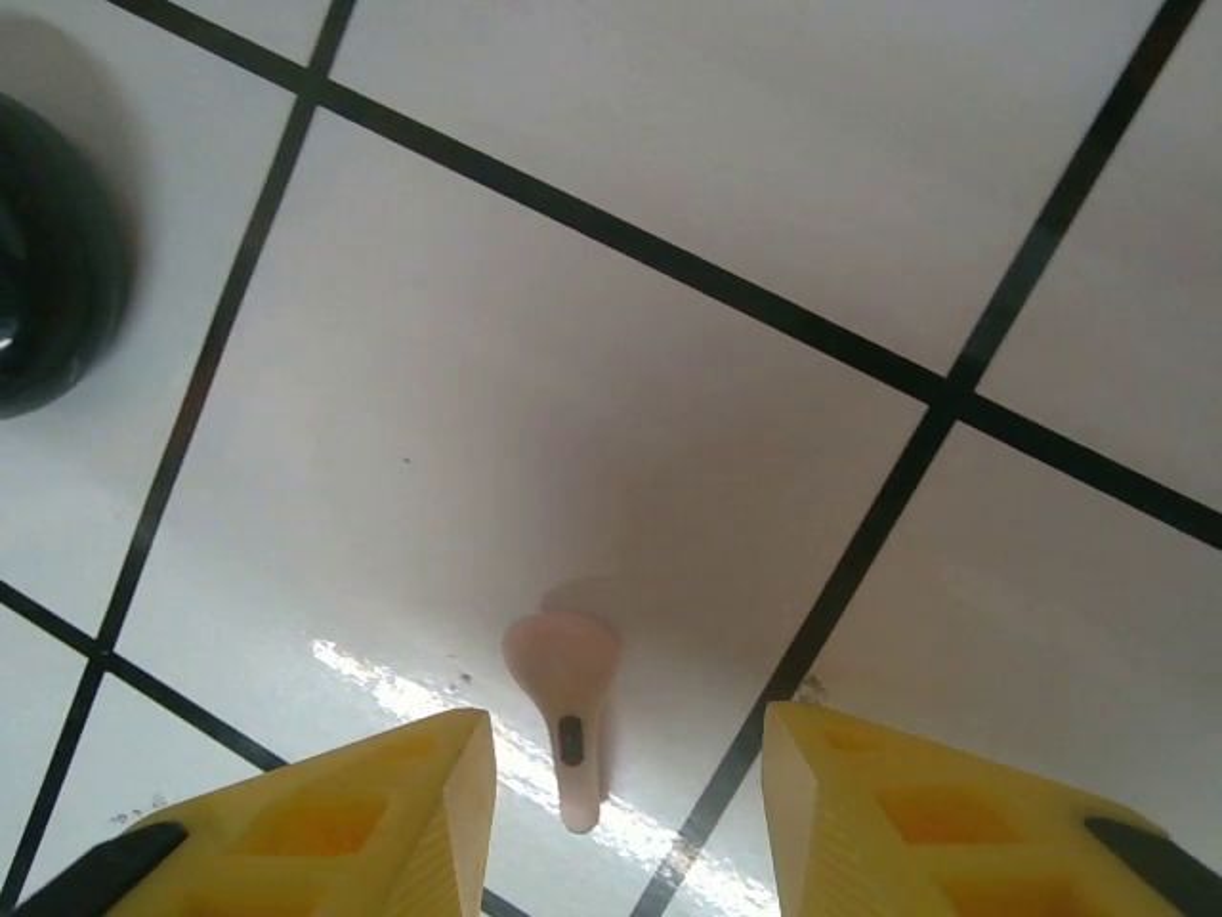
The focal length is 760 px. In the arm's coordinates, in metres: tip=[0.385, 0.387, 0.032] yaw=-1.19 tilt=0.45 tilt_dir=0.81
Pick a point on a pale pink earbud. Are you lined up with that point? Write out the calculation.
Pale pink earbud: pixel (562, 684)
Going straight down, the gripper lands at: (648, 698)
Gap right in the image ≈ -0.011 m
Gap up in the image ≈ 0.003 m
Image right, in the arm's axes = (cos(yaw), sin(yaw)) = (cos(-1.19), sin(-1.19)) = (0.372, -0.928)
Image up, in the arm's axes = (-sin(yaw), cos(yaw)) = (0.928, 0.372)
Move = gap right × image right + gap up × image up = -0.011 × (0.372, -0.928) + 0.003 × (0.928, 0.372) = (-0.001, 0.011) m
Goal = tip + move = (0.385, 0.387) + (-0.001, 0.011) = (0.384, 0.398) m
Distance to move = √((-0.001)² + 0.011²) = 0.011 m
Lined up (within 0.02 m)? 0.011 < 0.02, so yes
